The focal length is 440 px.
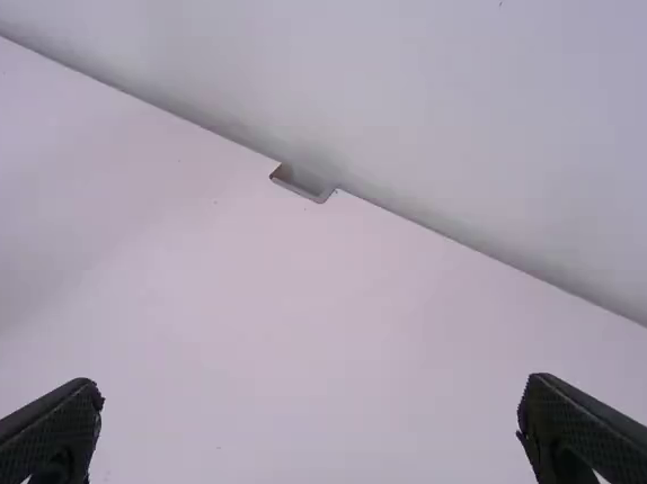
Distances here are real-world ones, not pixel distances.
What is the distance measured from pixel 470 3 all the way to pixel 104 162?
361mm

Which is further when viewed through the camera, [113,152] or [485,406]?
[113,152]

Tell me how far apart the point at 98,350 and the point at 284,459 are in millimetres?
152

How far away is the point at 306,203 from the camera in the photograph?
17.27 inches

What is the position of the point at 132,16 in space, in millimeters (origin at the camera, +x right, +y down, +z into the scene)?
(-211, -249, 476)

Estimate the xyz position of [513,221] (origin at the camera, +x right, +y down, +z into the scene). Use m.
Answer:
(0.174, -0.019, 0.409)

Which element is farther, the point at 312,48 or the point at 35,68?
the point at 35,68

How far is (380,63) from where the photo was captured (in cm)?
37.5

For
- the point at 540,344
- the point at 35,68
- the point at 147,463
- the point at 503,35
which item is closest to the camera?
the point at 147,463

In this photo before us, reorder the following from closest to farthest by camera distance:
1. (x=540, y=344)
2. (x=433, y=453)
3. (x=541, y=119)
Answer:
(x=433, y=453) < (x=541, y=119) < (x=540, y=344)

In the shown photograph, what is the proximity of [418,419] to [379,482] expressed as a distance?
2.04 inches

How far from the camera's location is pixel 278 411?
300 millimetres

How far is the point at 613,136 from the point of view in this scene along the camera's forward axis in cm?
32.4

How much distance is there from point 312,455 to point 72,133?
406mm

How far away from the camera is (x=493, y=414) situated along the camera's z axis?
0.319 metres

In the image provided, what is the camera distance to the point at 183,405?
29.3 centimetres

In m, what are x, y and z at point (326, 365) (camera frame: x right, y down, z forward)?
(0.002, 0.091, 0.327)

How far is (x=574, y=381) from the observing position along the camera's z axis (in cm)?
34.6

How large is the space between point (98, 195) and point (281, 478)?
30.0 cm

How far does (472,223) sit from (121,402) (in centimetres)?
33.8

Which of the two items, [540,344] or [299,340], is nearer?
[299,340]

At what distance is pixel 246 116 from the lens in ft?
1.599

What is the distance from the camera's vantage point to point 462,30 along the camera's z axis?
1.075 ft
